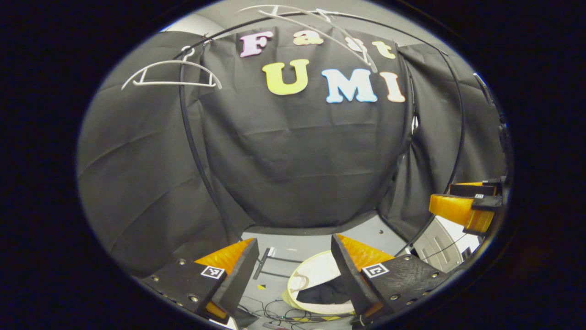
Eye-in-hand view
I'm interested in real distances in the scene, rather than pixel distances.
Prompt: Give an estimate of the distance between the spot at (x=363, y=261) and the spot at (x=243, y=252). Reply in plain English.
Response: My estimate is 9.7 cm.

Prompt: The spot at (x=243, y=252) or the spot at (x=363, y=261): which one is nearer the camera? Reply in plain English.
Response: The spot at (x=363, y=261), I think.

Prompt: What's the distance from my viewpoint to the spot at (x=223, y=259)? Reply in plain English.
Response: 8.5 cm.

